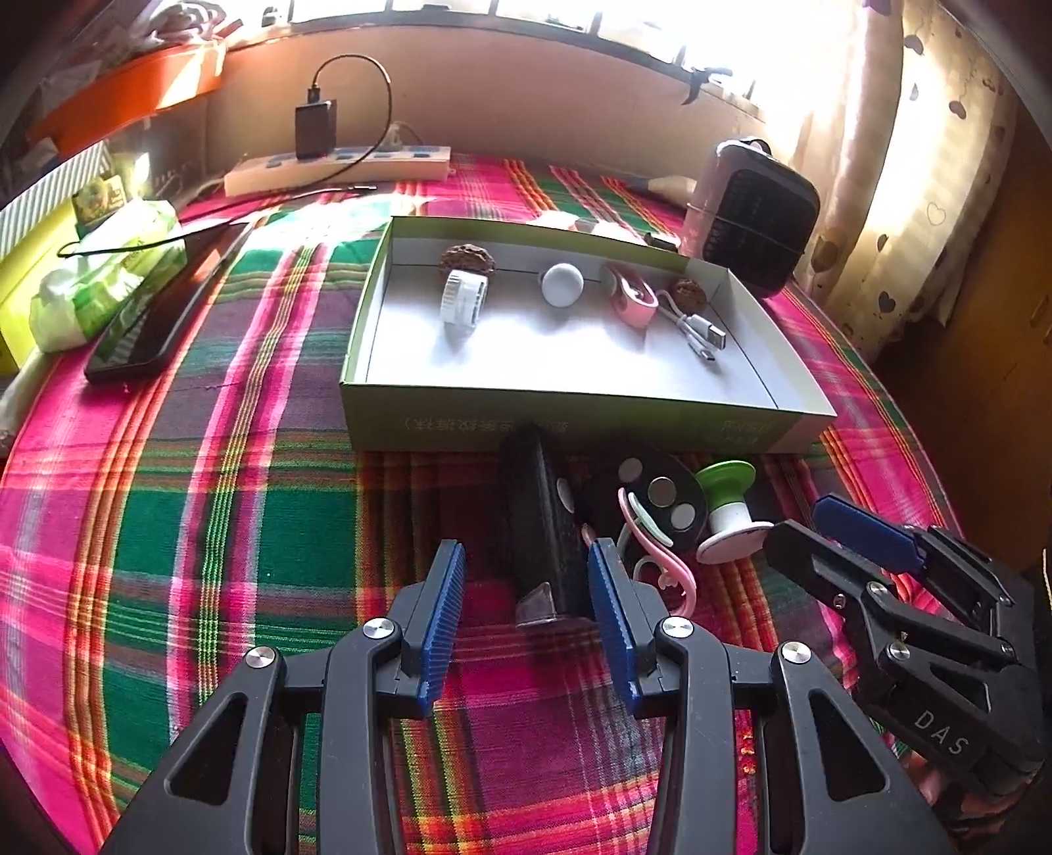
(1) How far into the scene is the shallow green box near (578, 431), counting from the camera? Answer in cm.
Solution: 15.3 cm.
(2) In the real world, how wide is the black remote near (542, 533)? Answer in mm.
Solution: 24 mm.
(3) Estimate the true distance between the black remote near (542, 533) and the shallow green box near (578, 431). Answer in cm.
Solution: 4.8 cm.
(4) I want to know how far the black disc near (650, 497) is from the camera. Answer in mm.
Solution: 138 mm.
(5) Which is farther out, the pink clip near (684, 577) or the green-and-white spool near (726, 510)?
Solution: The green-and-white spool.
